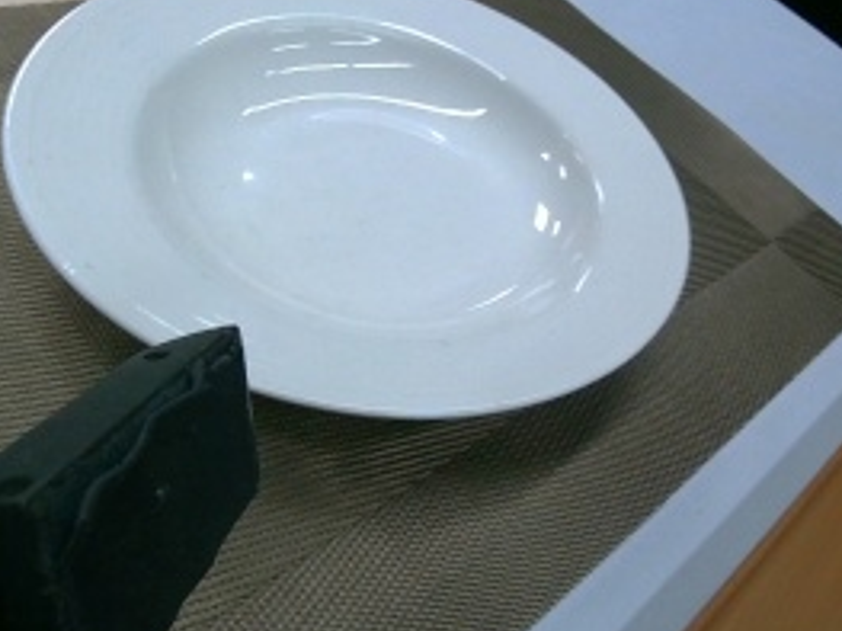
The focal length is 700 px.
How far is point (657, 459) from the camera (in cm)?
22.9
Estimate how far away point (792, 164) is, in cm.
37.4
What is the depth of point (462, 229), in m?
0.26
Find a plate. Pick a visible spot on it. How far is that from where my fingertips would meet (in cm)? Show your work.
Where the fingertips would meet: at (583, 352), depth ≈ 11.2 cm
Plate: at (321, 164), depth ≈ 25.4 cm
Forward = object depth - fingertip depth = 25.4 - 11.2 = 14.2 cm
Right of the fingertips ≈ -8.3 cm
Down from the fingertips ≈ -6.6 cm
Distance = √(forward² + right² + down²) = √(14.2² + (-8.3)² + (-6.6)²) = 17.7 cm
